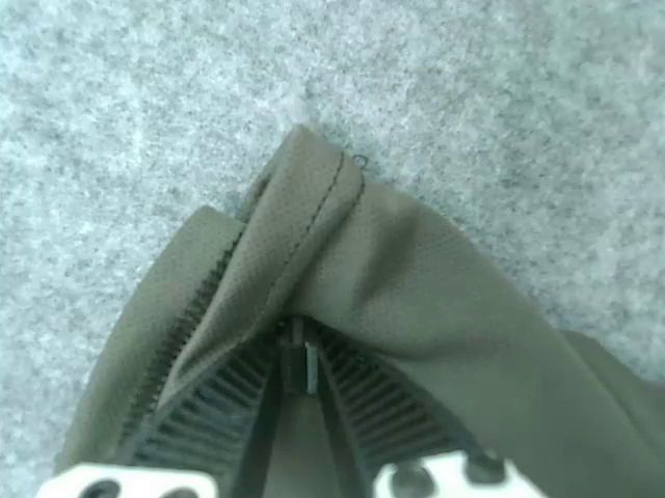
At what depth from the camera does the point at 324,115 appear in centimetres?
13.5

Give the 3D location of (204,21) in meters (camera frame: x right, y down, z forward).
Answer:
(-0.032, -0.061, 0.128)

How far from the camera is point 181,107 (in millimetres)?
132

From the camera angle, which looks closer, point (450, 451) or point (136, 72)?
point (450, 451)

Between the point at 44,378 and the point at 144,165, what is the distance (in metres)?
0.07

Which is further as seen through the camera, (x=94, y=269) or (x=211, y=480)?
(x=94, y=269)

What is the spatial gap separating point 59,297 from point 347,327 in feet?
0.28

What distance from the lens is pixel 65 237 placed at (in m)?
0.14

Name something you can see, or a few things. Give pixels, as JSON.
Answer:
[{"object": "olive shirt", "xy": [416, 292]}]

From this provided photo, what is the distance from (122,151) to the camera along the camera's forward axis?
0.13 metres

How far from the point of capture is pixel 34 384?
0.14m

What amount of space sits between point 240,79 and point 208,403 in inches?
3.39

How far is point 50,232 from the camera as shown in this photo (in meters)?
0.14

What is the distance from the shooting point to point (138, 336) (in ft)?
0.39

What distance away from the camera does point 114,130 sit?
0.13 m

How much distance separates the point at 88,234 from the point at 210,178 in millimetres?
38

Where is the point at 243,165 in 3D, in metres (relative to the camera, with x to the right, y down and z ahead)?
(-0.023, -0.023, 0.136)
